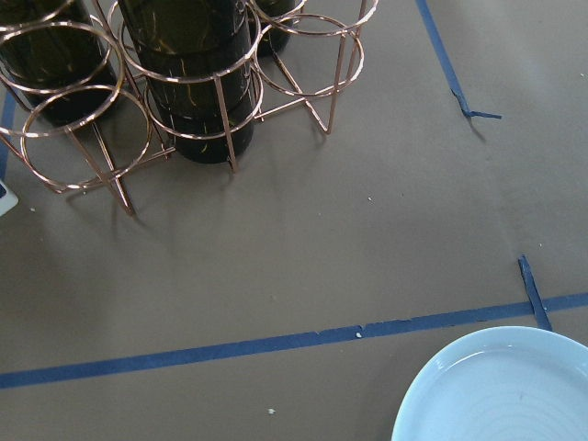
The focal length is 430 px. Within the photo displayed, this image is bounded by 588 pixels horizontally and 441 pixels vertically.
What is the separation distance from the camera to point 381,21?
0.428 metres

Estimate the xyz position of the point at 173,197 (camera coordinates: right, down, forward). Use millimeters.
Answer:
(-96, -21, 338)

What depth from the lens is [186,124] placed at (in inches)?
12.10

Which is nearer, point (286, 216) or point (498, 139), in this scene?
point (286, 216)

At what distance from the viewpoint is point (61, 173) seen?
342 mm

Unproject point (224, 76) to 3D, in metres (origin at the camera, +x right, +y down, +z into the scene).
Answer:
(-0.045, -0.094, 0.273)

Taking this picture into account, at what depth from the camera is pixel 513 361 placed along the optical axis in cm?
29.2

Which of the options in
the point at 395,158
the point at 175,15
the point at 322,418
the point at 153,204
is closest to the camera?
the point at 175,15

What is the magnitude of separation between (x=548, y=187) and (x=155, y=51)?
0.321m

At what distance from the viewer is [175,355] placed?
0.291m

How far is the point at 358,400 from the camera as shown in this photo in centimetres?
28.4

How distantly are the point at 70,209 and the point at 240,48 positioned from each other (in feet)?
0.598

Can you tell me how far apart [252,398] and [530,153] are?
0.305 meters

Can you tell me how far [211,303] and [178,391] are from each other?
0.201ft

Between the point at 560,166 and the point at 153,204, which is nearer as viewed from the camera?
the point at 153,204

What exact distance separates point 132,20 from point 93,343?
20.8 centimetres

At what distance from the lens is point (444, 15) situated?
1.432ft

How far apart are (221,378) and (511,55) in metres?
0.397

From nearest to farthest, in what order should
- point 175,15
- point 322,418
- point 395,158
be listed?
point 175,15, point 322,418, point 395,158

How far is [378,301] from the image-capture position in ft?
1.024

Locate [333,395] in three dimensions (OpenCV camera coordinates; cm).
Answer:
(2.6, 11.5, 28.5)

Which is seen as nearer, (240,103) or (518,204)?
(240,103)

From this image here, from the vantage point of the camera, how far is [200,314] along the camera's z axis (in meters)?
0.303
